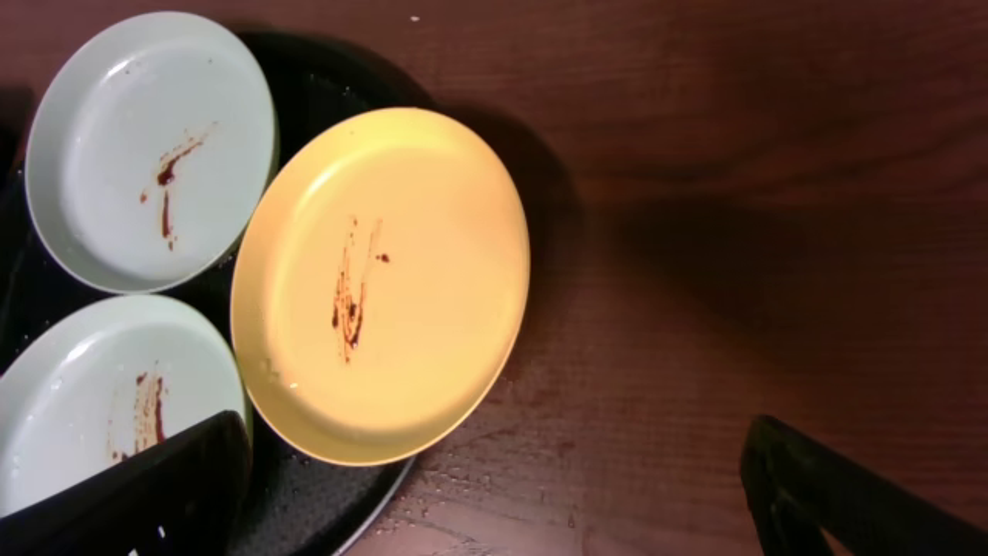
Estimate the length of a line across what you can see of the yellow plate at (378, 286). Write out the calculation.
Physical span ≈ 18.3 cm
Edge pixels: (381, 110), (381, 464)
Span in the image = 464 - 110 = 354 px
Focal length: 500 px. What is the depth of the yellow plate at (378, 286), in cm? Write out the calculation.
Depth = focal length * physical span / span in the image = 500 * 18.3 / 354 = 25.8 cm
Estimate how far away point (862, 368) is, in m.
0.232
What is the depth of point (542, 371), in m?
0.264
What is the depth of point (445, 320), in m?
0.266
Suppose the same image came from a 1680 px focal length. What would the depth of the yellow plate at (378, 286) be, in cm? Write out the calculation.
Depth = focal length * physical span / span in the image = 1680 * 18.3 / 354 = 86.8 cm
